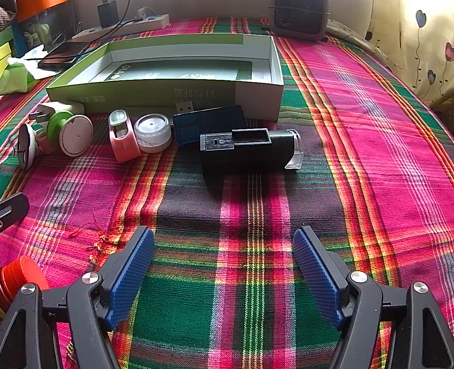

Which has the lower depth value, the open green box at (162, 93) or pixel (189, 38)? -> The open green box at (162, 93)
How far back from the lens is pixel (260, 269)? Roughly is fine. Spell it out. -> One hundred fourteen millimetres
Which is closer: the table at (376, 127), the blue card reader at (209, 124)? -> The blue card reader
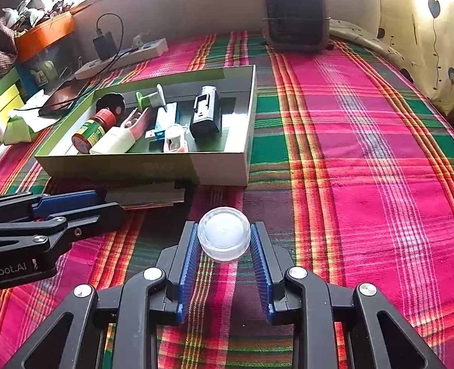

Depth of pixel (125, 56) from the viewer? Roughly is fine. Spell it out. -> Four hundred forty-six millimetres
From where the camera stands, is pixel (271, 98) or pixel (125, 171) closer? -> Pixel (125, 171)
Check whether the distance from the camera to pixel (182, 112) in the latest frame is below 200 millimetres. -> No
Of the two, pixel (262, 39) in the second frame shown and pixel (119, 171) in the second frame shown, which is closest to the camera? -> Pixel (119, 171) in the second frame shown
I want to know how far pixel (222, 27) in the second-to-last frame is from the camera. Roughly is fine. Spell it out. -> Four hundred twenty-three millimetres
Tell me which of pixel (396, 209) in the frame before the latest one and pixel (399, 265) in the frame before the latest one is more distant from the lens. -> Pixel (396, 209) in the frame before the latest one
